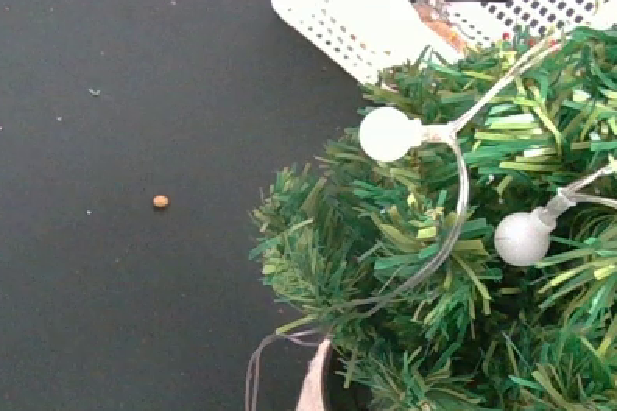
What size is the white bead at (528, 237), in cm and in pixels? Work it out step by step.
Real size ≈ 1.5 cm
Edge pixels: (494, 237), (549, 237)
Size in the image = 549 - 494 = 55 px
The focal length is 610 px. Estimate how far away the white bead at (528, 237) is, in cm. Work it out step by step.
Distance from the camera = focal length · real size / size in the image = 610 · 1.5 / 55 = 16.6 cm
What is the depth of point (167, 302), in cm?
36.4
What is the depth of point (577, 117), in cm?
16.9
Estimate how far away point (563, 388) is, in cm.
14.6
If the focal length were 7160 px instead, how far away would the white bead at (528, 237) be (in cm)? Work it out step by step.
Distance from the camera = focal length · real size / size in the image = 7160 · 1.5 / 55 = 195.3 cm
